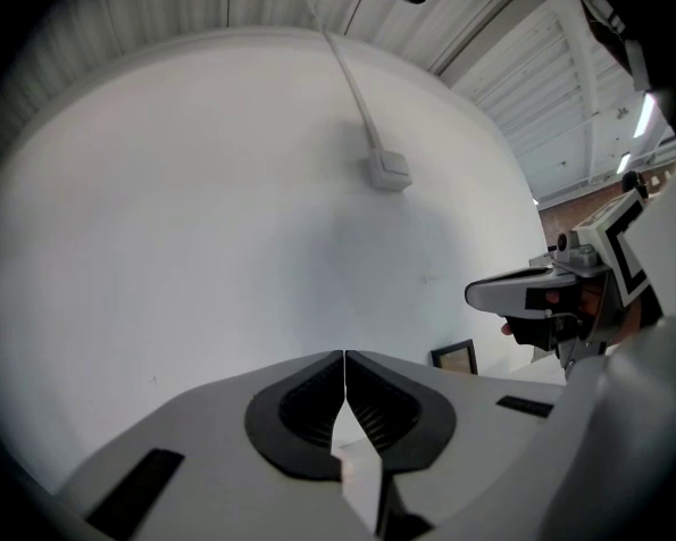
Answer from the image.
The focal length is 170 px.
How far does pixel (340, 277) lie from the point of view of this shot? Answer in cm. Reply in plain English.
I'd say 30.7 cm.
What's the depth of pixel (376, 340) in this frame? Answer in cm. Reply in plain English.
It's 31.5 cm away.
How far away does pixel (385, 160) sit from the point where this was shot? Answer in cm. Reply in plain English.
That's 31.9 cm.
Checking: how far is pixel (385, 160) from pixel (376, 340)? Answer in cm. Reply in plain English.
I get 37.2 cm.
